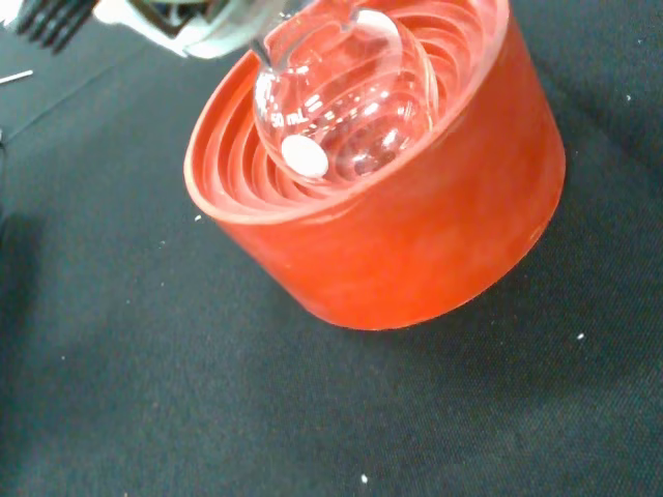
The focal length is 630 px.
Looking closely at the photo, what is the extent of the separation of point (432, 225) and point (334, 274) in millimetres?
27

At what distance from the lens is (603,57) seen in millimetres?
191

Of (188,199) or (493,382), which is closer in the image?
(493,382)

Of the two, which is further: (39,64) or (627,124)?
(39,64)

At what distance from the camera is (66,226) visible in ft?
1.016

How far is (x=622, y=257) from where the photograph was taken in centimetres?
14.9

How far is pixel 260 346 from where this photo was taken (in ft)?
0.634

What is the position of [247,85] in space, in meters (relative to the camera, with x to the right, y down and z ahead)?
(-0.027, -0.051, 0.197)

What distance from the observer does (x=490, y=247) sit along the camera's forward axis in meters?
0.154

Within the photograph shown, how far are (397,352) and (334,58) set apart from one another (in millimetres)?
77

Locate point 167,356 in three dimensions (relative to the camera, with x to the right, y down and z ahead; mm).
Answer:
(-56, 36, 213)

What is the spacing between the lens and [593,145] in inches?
6.83

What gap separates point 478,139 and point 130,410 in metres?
0.142

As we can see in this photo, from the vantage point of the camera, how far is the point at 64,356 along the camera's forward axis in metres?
0.244

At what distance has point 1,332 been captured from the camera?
0.918 ft

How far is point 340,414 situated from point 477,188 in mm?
67

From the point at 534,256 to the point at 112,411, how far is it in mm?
143

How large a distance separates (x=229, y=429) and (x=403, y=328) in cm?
5.8

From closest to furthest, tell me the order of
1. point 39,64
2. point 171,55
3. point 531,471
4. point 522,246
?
point 531,471, point 522,246, point 171,55, point 39,64

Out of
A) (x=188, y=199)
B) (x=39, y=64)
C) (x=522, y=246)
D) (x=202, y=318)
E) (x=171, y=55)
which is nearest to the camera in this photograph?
(x=522, y=246)

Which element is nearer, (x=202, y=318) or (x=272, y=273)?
(x=272, y=273)

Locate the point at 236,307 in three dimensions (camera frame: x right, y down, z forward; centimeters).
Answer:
(-3.2, 1.9, 21.0)

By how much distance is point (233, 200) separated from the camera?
0.166 metres
